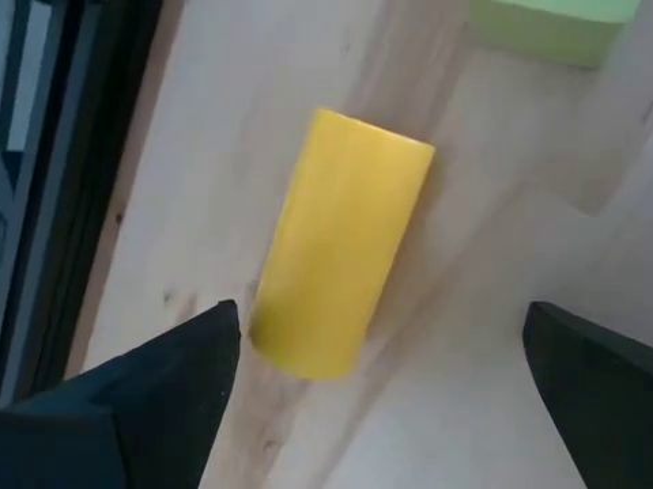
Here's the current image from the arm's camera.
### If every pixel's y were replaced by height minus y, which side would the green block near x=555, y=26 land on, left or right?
right

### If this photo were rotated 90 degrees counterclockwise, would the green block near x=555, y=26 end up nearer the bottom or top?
top

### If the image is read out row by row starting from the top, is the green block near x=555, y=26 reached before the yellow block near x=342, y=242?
yes

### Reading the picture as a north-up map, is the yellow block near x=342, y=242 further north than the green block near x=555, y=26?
no

